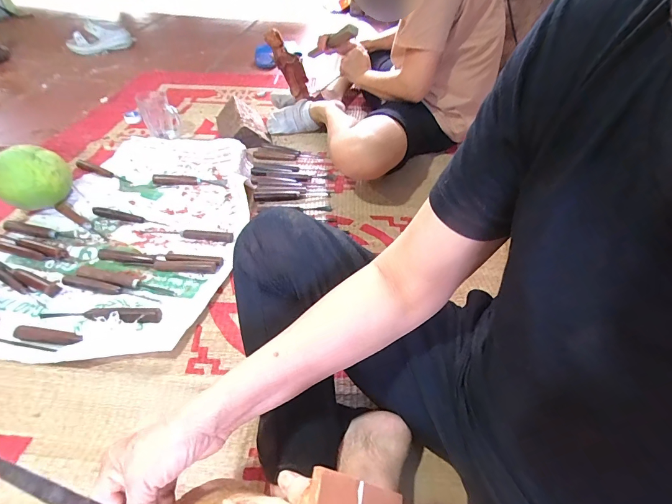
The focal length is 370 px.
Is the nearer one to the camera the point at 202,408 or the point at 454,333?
the point at 202,408

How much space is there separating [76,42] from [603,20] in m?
1.721

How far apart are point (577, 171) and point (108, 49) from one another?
5.655 feet

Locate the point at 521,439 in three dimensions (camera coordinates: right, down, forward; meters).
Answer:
(0.139, 0.141, 0.276)

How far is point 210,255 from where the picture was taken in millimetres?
709

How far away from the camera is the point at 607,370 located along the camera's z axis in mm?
200

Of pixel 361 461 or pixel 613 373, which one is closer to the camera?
pixel 613 373

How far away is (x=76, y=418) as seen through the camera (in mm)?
486

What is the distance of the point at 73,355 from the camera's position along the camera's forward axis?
533 millimetres

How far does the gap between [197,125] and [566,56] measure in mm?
1086

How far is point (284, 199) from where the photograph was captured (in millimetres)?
831

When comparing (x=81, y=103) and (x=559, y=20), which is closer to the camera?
(x=559, y=20)

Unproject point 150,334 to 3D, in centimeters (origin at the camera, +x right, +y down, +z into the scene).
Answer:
(-29.2, 13.1, 57.8)

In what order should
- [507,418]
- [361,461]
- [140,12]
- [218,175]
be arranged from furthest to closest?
[140,12] > [218,175] > [361,461] > [507,418]

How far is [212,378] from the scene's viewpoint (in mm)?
536

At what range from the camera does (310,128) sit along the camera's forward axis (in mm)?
1073

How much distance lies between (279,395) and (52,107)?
4.290 feet

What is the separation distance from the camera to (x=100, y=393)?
507mm

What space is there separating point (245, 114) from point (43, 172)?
0.496 m

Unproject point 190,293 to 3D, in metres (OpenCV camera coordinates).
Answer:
(-0.252, 0.073, 0.637)

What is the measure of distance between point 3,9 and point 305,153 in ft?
5.408

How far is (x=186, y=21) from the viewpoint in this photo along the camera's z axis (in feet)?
6.100

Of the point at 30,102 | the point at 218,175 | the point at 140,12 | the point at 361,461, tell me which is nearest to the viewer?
the point at 361,461
